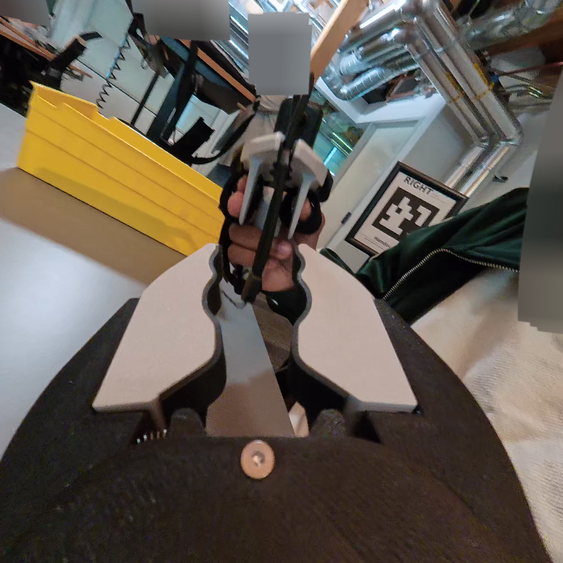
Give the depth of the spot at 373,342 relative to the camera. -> 3.2 inches.
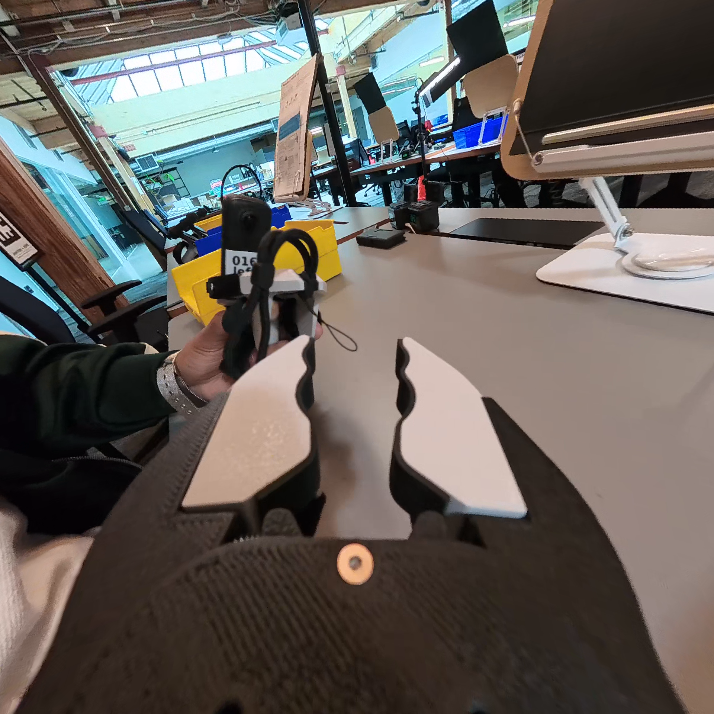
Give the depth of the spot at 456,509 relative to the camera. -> 2.5 inches.
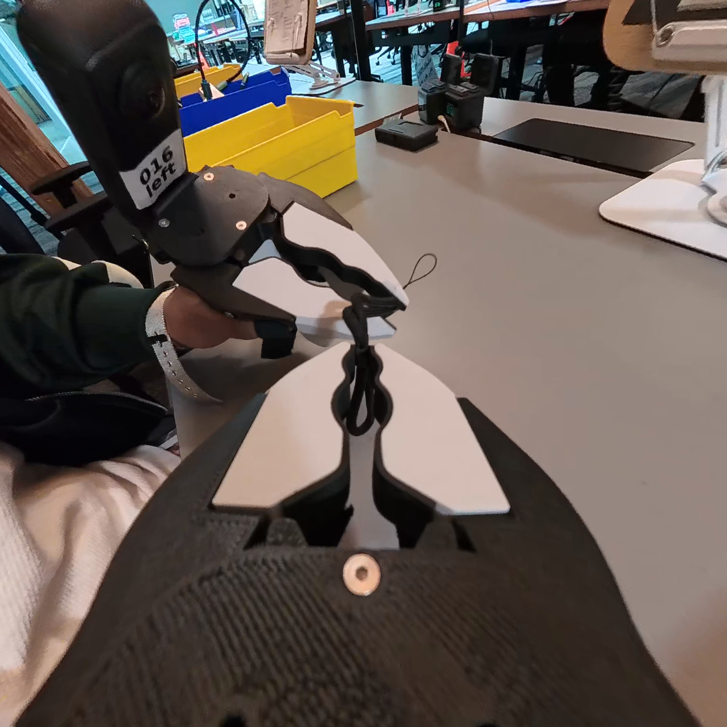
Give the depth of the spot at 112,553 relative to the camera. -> 8.8 inches.
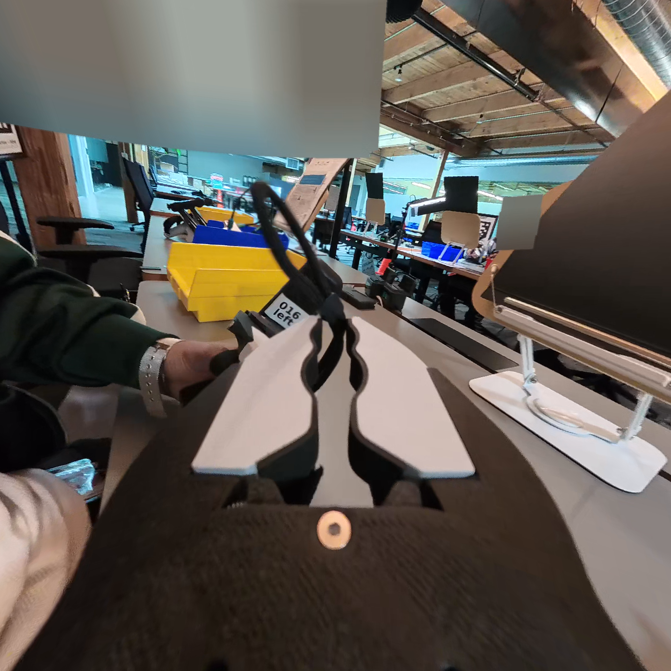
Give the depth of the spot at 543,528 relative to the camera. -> 2.2 inches.
